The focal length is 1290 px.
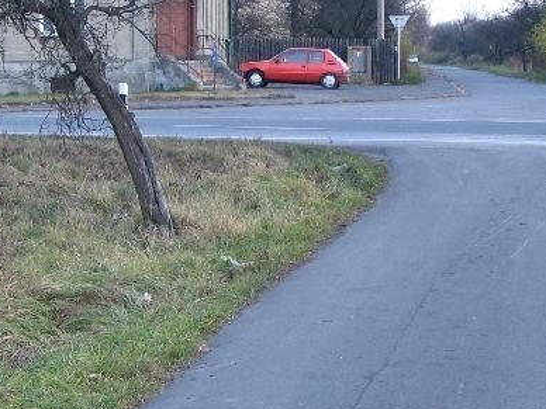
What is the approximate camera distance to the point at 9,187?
672 inches

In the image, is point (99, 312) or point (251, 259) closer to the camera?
point (99, 312)

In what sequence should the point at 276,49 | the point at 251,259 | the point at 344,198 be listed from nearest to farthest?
1. the point at 251,259
2. the point at 344,198
3. the point at 276,49

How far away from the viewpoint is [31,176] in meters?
17.7

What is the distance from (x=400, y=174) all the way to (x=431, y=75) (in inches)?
1658

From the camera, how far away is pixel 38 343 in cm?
931

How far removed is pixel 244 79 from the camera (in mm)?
41731

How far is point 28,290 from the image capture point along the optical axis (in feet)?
34.4

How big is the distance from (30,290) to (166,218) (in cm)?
366

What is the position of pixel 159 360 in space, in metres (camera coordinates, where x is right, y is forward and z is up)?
(-0.77, 8.68, -1.06)

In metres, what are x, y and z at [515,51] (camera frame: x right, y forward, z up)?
(14.16, 76.11, 8.97)

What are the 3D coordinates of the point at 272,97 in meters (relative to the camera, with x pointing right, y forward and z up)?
(-0.02, 34.72, 2.88)

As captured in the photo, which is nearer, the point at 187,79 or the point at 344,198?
the point at 344,198

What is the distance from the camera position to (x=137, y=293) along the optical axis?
35.2 feet

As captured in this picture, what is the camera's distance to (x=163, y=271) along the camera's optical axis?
11.8 m

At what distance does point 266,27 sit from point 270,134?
3920cm

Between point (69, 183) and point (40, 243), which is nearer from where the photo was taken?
point (40, 243)

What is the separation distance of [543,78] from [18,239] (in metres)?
45.5

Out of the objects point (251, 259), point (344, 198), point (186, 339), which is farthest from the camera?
point (344, 198)

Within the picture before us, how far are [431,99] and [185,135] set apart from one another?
1539 cm

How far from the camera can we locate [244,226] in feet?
45.7

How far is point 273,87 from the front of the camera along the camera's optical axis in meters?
42.4

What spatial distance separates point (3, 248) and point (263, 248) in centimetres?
262
